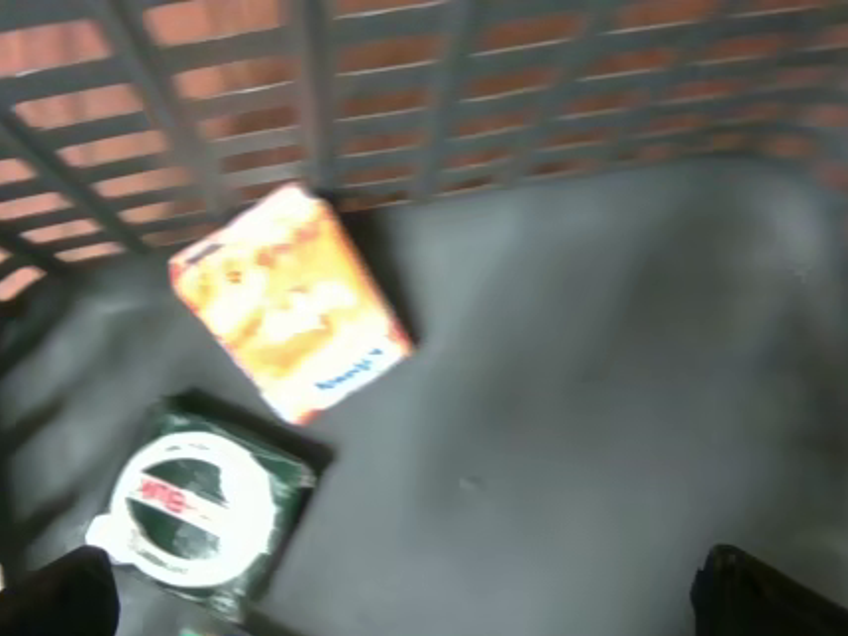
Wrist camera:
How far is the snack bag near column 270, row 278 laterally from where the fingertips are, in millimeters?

It comes to 43 millimeters to the left.

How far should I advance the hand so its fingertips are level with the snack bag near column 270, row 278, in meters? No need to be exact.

About 0.13 meters.

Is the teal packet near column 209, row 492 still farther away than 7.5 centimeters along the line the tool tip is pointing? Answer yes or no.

Yes

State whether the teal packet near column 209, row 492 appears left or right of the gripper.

From what I can see, left.

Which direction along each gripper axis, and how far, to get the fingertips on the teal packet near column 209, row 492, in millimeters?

Shift 69 millimeters to the left, 74 millimeters down and 117 millimeters forward.

